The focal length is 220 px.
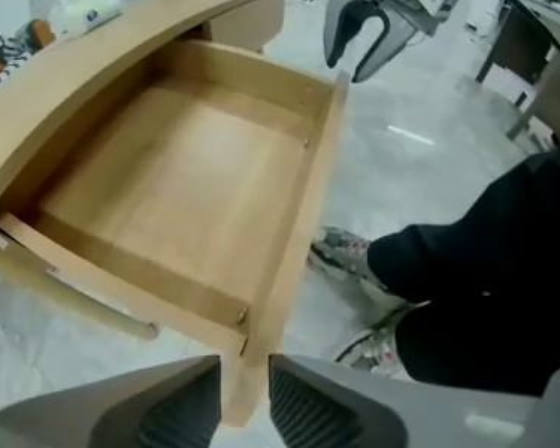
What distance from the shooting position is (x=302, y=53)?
1099mm

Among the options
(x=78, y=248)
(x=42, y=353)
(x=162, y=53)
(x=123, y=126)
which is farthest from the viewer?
(x=42, y=353)

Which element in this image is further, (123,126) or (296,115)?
(296,115)

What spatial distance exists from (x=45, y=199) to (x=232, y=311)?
0.245m

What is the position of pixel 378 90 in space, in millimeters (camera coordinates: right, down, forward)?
(489, -644, 1002)

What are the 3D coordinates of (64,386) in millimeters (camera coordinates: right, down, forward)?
(-506, 392, 312)

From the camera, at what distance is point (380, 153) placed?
2.493 ft

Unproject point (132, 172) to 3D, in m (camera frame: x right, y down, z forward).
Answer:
(-0.162, -0.061, 0.216)

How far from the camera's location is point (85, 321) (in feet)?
1.315

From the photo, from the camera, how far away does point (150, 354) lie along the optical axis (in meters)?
0.394

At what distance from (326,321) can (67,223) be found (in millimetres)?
494

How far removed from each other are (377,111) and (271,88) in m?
0.789

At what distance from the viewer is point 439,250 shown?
1.084 ft

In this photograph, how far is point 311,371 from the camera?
0.277 ft

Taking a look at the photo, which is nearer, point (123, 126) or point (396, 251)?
point (123, 126)

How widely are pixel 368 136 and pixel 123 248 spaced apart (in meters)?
0.852

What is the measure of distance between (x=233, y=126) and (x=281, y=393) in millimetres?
279

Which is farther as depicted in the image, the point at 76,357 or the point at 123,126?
the point at 76,357

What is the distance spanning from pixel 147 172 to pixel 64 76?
0.460ft

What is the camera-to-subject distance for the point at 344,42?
0.789ft

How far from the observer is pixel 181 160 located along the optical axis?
23.3cm

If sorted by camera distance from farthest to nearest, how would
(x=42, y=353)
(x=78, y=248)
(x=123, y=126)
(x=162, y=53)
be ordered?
(x=42, y=353), (x=162, y=53), (x=123, y=126), (x=78, y=248)

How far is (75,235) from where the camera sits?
0.555 ft
